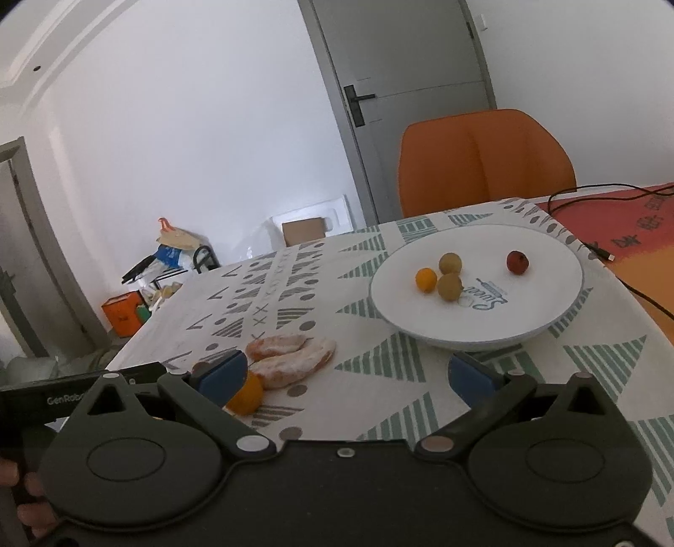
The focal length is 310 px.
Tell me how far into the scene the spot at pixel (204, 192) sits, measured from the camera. Somewhere near 1788 millimeters.
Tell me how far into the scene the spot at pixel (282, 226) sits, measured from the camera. Somewhere near 1823 millimeters.
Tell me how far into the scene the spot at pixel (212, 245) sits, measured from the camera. Somewhere near 1951 millimeters.
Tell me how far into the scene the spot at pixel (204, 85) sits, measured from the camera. Somewhere near 1469 millimeters.
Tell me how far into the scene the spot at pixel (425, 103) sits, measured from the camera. Somewhere near 1469 millimeters.
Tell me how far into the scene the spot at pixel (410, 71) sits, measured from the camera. Somewhere near 1391 millimeters.
